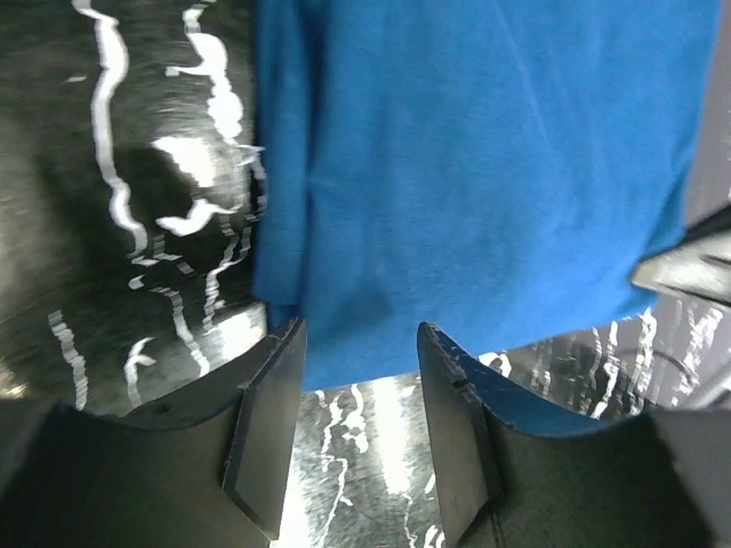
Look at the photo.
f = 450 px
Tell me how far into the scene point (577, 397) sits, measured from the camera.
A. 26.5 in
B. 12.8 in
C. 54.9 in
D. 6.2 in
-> B
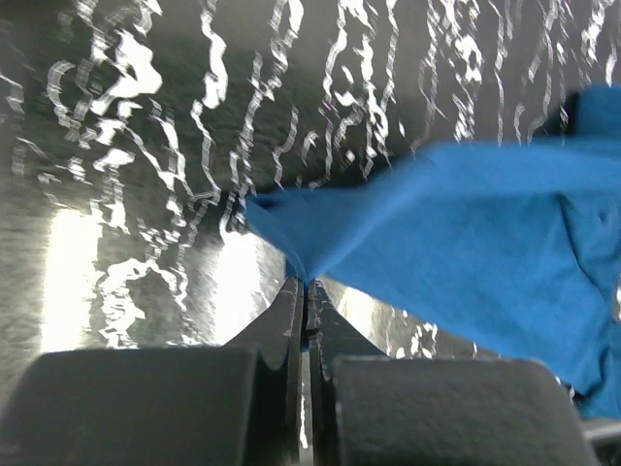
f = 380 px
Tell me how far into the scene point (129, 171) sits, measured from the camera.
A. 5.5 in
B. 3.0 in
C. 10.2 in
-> C
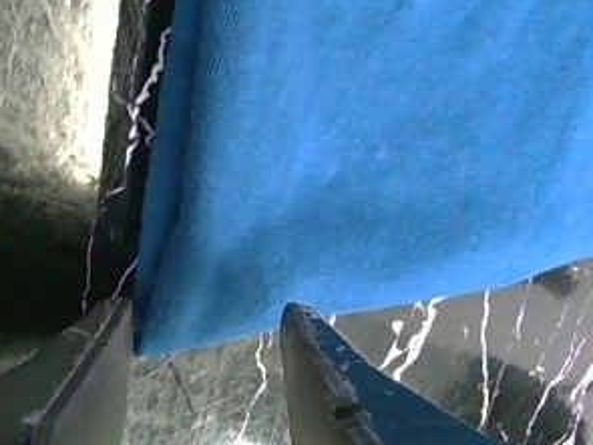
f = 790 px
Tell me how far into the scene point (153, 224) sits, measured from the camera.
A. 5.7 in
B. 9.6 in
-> A
